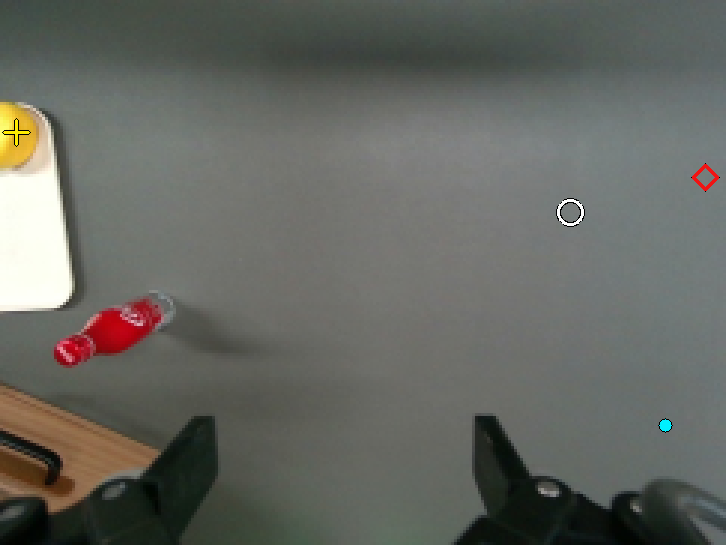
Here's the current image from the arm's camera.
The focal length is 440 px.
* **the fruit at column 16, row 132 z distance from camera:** 53.4 cm
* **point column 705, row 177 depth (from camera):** 60.0 cm
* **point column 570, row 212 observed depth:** 60.3 cm
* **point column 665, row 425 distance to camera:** 64.6 cm
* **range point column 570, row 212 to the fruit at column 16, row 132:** 72.2 cm
